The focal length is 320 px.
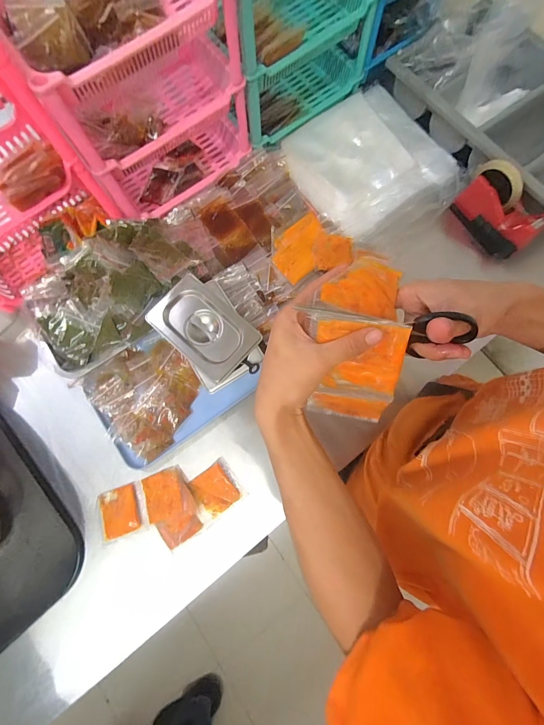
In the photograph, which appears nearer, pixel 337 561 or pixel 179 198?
pixel 337 561

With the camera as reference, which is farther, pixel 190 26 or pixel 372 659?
pixel 190 26

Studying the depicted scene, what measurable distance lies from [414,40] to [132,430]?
957 mm

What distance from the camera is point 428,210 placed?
650mm

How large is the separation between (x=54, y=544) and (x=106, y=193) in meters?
0.684

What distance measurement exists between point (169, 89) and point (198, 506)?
2.559 feet

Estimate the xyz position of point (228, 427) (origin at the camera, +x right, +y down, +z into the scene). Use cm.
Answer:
(-8.1, 12.2, 60.5)

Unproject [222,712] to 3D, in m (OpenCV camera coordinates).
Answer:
(-0.174, 1.227, 1.132)

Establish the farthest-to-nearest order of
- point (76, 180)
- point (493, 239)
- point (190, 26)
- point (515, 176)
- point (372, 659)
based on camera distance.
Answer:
1. point (493, 239)
2. point (515, 176)
3. point (76, 180)
4. point (190, 26)
5. point (372, 659)

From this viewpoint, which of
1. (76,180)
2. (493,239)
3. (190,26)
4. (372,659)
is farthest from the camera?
(493,239)

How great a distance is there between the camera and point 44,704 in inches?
20.03

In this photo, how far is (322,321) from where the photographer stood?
0.950 feet

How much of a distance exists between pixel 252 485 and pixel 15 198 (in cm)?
57.9

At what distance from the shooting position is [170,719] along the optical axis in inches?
42.89

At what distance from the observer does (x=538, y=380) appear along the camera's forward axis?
0.306 meters

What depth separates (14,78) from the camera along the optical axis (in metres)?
0.381

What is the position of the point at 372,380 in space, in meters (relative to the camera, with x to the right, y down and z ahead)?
(0.091, 0.016, 0.295)

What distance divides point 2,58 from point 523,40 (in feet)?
2.950

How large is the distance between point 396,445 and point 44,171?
0.655 m

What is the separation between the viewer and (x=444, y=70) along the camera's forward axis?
631 mm

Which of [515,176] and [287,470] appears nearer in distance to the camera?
[287,470]

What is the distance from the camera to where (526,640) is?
0.589 feet

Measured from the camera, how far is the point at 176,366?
620mm
